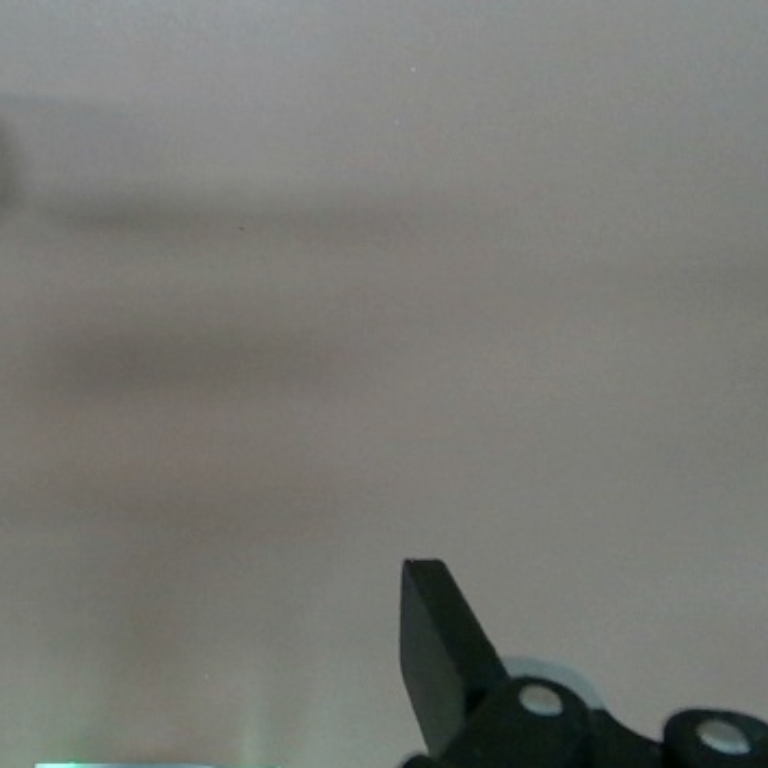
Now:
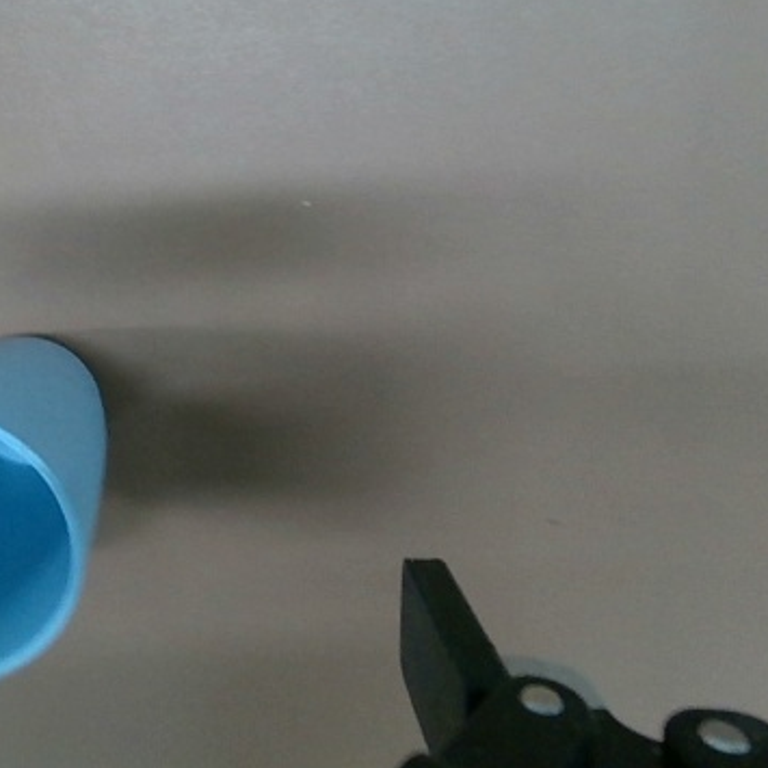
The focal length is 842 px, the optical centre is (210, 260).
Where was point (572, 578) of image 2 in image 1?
[257, 270]
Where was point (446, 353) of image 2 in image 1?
[182, 122]
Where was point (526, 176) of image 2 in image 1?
[228, 17]
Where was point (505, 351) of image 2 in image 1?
[216, 123]
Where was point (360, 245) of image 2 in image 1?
[132, 52]
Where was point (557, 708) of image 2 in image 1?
on the gripper
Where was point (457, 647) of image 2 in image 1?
on the gripper
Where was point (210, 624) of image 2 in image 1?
[40, 290]
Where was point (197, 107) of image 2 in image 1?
out of view
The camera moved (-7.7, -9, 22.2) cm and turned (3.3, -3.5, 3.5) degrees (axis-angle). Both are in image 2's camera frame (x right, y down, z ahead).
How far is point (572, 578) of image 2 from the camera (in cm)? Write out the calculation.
In image 1: (257, 270)
Lens distortion: small
Corrected for the turn = (257, 270) rotated by (-3.3, 3.5, -3.5) degrees = (311, 314)
Disparity in y = 314 - 578 = -264 px
Pixels from centre = 314 - 260 = 54 px
Depth = (focal length * move down - pixels from centre * move ahead) / disparity = (842 * (-9) - 54 * 22.2) / (-264) = (-7578 - 1198.8) / (-264) = -8776.8 / (-264) = 33.2 cm
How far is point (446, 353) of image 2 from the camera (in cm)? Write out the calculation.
In image 1: (182, 122)
Lens distortion: small
Corrected for the turn = (182, 122) rotated by (-3.3, 3.5, -3.5) degrees = (227, 172)
Disparity in x = 227 - 446 = -219 px
Pixels from centre = 227 - 210 = 17 px
Depth = (focal length * move right - pixels from centre * move ahead) / disparity = (842 * (-7.7) - 17 * 22.2) / (-219) = (-6483.4 - 377.4) / (-219) = -6860.8 / (-219) = 31.3 cm
